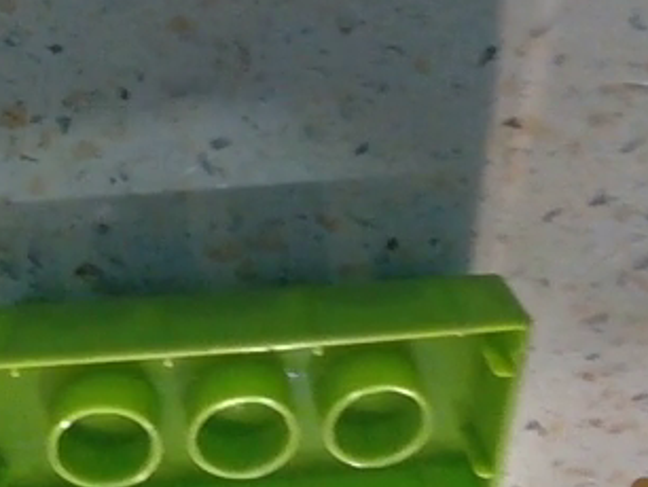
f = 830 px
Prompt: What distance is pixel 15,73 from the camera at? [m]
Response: 0.082 m or so.

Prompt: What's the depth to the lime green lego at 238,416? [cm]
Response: Around 9.7 cm.

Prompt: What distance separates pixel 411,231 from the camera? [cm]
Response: Depth: 10.1 cm.

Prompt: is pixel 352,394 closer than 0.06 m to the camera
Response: no

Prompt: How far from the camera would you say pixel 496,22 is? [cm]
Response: Roughly 8.9 cm from the viewpoint.

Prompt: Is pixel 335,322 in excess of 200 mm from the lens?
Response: no

